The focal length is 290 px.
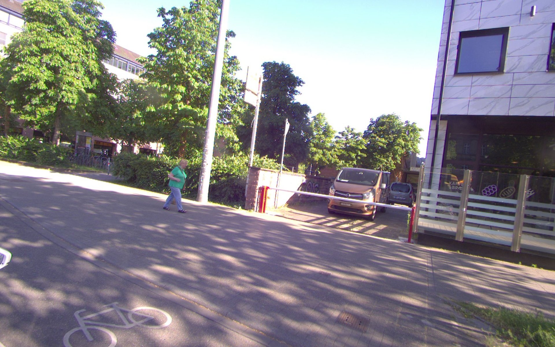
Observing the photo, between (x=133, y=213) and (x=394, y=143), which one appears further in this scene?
(x=394, y=143)

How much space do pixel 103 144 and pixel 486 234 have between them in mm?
67490

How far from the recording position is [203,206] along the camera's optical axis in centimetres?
1042

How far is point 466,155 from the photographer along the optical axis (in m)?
11.7

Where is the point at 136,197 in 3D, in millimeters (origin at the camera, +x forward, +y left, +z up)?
(10610, 5289, -584)

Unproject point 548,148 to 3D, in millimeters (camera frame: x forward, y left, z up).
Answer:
(11223, -10623, 1252)

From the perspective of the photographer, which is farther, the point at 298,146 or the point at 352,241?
the point at 298,146

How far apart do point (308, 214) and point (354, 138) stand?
90.4 feet

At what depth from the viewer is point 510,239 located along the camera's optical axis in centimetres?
775

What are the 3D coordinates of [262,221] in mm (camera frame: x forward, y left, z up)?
(8774, 489, -1178)

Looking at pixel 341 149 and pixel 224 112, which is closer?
pixel 224 112

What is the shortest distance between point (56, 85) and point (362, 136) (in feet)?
98.9

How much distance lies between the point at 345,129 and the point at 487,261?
3116cm

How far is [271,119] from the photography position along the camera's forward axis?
22.4 metres

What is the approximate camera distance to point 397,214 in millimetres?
13723

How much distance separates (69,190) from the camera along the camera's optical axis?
10.6 meters

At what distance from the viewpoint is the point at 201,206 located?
10.2 metres

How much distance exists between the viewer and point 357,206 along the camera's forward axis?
34.8 ft

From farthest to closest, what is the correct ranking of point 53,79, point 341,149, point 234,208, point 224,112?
point 341,149
point 53,79
point 224,112
point 234,208

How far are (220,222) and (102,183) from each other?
927 centimetres

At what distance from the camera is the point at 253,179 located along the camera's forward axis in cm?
1052

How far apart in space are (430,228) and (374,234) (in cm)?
162

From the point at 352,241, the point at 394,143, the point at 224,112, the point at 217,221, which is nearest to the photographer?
the point at 352,241
